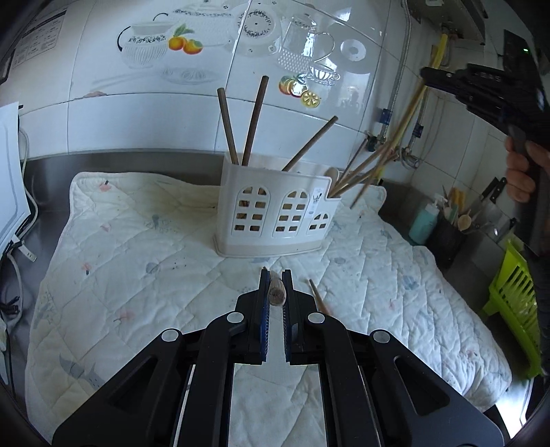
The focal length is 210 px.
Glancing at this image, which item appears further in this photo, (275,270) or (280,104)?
(280,104)

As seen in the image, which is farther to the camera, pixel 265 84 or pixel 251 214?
pixel 251 214

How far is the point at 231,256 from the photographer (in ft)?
1.027

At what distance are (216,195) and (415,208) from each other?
0.639m

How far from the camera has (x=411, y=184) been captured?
64.4 centimetres

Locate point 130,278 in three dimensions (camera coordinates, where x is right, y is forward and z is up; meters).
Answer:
(-0.191, 0.221, -0.073)

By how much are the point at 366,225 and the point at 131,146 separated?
22.67 inches

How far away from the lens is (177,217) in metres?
0.357

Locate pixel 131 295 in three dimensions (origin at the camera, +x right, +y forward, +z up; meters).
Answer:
(-0.177, 0.201, -0.089)

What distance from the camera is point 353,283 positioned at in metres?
0.325

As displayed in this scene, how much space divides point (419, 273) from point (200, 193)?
1.579 feet

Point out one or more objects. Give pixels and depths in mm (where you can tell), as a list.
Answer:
- teal bottle (425, 224): 516 mm
- white utensil holder (275, 210): 294 mm
- quilted white mat (144, 241): 285 mm
- loose wooden chopstick (320, 299)
- green rack (516, 303)

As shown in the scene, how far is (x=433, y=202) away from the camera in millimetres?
512

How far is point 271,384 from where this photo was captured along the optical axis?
16.5 centimetres

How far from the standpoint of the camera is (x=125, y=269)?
229mm

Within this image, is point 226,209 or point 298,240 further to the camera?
point 298,240

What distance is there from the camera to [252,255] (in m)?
0.324

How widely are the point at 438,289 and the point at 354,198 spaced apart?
0.317m
